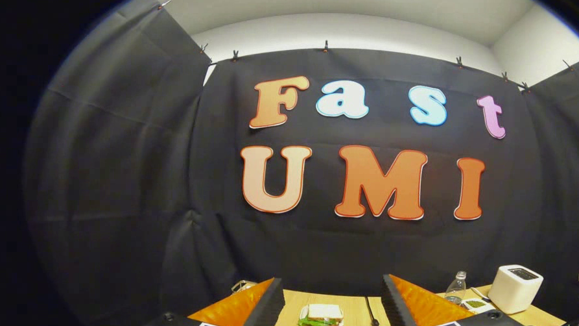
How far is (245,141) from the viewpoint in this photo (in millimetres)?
991

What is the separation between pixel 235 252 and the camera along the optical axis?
88.1 cm

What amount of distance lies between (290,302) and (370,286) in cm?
35.7

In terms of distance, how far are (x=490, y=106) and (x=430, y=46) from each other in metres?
1.070

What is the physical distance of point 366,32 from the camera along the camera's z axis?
1417 millimetres

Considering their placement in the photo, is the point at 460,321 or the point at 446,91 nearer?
the point at 460,321

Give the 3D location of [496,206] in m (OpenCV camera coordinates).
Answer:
(0.940, 0.191, 0.573)

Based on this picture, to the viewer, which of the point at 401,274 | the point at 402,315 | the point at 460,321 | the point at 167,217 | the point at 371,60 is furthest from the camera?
the point at 371,60

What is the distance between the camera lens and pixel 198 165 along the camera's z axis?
0.966m

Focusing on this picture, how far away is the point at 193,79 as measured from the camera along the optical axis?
0.965m

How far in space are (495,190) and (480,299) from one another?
22.70 inches

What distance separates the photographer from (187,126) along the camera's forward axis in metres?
0.953

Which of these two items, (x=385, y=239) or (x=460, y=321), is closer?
(x=460, y=321)

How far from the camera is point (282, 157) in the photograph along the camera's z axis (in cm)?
91.0

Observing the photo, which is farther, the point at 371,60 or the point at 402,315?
the point at 371,60

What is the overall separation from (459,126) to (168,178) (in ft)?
4.382

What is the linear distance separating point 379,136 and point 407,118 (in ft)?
0.563

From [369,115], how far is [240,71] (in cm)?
83.4

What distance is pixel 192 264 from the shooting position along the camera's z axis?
2.638 feet

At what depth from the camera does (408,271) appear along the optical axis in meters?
0.637

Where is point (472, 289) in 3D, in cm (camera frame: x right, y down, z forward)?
(74.3, 58.5, 43.7)

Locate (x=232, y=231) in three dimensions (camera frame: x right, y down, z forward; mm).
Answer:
(-278, 350, 897)

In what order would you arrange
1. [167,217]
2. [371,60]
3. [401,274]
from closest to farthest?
[401,274] → [167,217] → [371,60]
